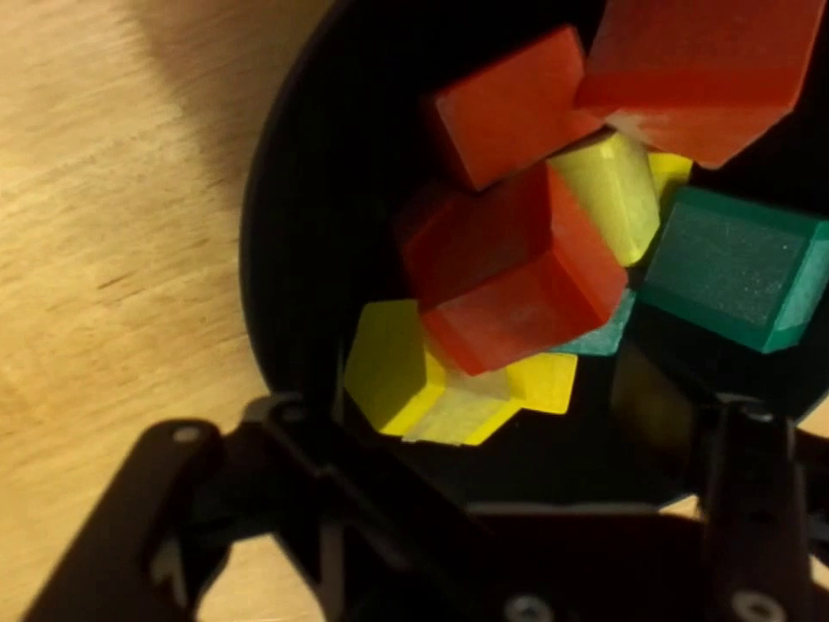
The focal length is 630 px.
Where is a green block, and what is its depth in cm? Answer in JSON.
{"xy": [736, 263], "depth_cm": 17.5}
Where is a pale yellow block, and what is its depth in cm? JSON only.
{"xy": [615, 199], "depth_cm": 16.3}
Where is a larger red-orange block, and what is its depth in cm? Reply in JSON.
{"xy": [699, 78], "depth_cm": 13.7}
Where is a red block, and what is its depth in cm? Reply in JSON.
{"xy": [510, 285], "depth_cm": 14.4}
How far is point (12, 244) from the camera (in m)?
0.20
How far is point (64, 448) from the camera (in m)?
0.23
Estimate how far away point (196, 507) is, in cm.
10.6
